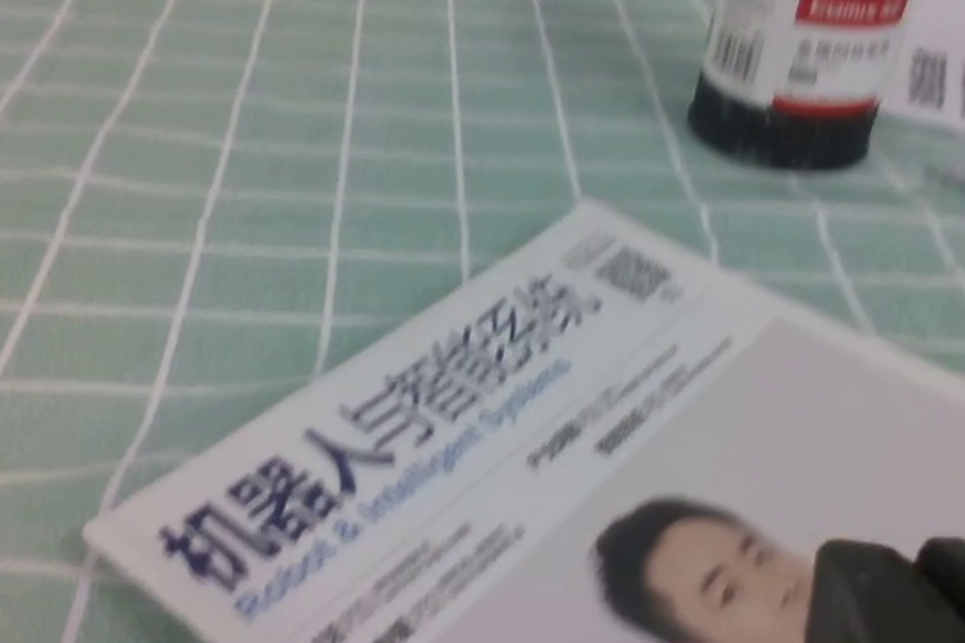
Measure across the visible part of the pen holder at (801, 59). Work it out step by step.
Actual size ≈ 7.7 cm
Edge pixels: (711, 24), (888, 67)
Size in pixels = sqrt((888 - 711)^2 + (67 - 24)^2) = 182 px
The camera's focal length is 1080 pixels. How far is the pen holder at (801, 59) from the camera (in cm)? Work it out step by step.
Depth = focal length * actual size / size in pixels = 1080 * 7.7 / 182 = 45.7 cm
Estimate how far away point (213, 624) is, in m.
0.250
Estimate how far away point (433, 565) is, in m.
0.269
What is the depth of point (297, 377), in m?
0.341
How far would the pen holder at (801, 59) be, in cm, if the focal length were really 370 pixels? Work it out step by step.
Depth = focal length * actual size / size in pixels = 370 * 7.7 / 182 = 15.7 cm
